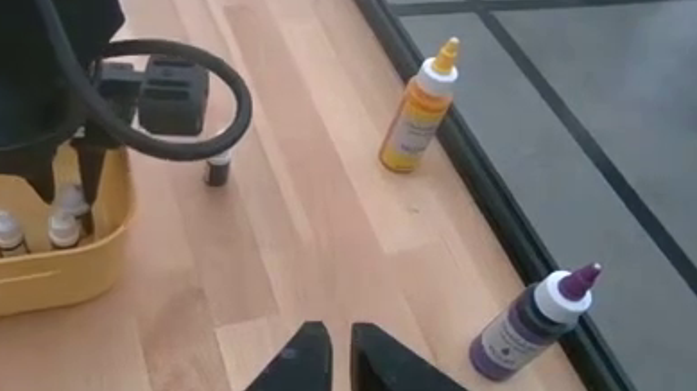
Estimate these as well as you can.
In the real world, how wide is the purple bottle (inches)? 1.3 in
